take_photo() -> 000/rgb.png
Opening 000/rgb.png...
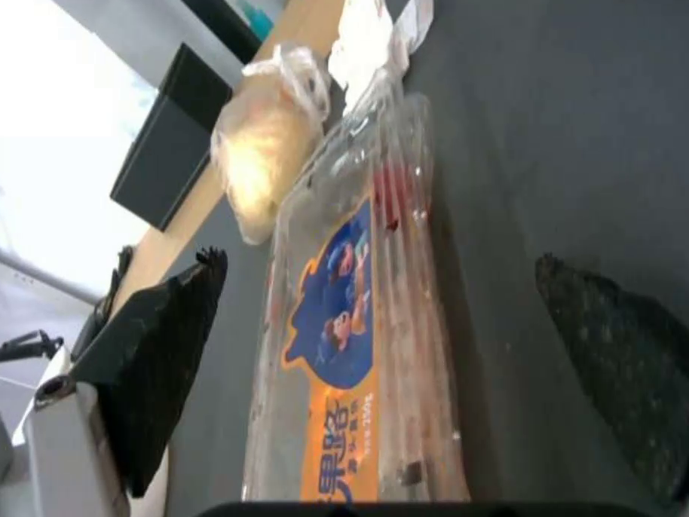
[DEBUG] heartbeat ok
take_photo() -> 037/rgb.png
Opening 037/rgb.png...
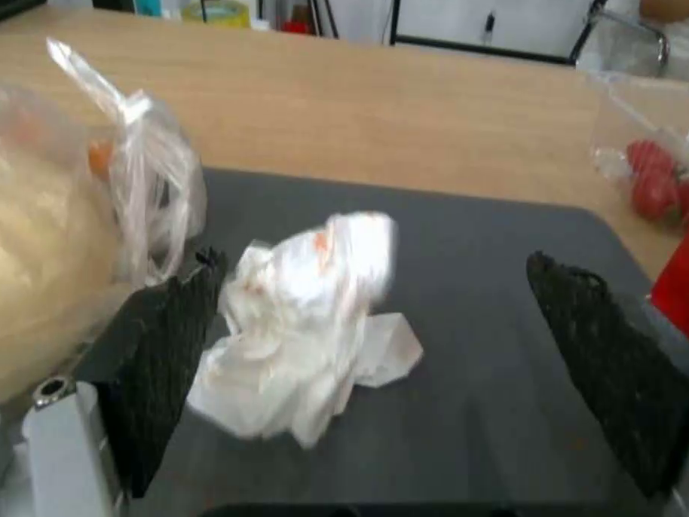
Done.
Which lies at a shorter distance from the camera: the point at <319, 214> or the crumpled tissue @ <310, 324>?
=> crumpled tissue @ <310, 324>
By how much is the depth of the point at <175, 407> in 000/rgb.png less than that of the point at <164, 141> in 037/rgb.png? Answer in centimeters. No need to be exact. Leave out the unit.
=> 6
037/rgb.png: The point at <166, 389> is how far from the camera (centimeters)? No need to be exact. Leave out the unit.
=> 9
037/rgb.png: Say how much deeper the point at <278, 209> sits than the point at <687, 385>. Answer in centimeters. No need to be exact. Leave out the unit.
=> 14
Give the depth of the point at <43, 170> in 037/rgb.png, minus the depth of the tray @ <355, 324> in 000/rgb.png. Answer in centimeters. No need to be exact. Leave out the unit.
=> -5
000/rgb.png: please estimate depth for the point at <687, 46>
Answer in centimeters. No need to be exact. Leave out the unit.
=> 12
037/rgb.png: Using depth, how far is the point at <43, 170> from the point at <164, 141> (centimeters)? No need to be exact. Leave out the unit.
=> 4
